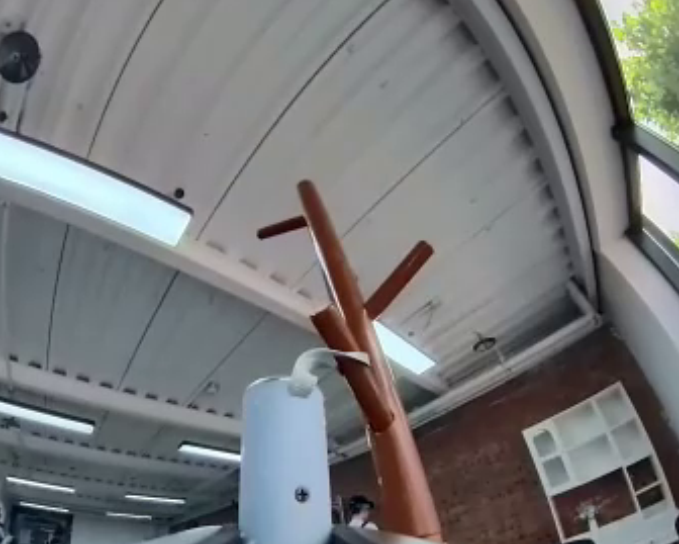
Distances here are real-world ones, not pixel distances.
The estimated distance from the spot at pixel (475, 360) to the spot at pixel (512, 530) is 1.89 meters.
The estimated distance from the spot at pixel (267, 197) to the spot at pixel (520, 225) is 1.80 meters.
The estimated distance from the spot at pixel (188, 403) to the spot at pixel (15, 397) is 2.10 meters.
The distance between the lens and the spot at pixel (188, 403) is 2.83 meters.
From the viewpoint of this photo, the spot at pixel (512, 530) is 2.16 meters away.
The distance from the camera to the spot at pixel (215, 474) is 3.99 meters.
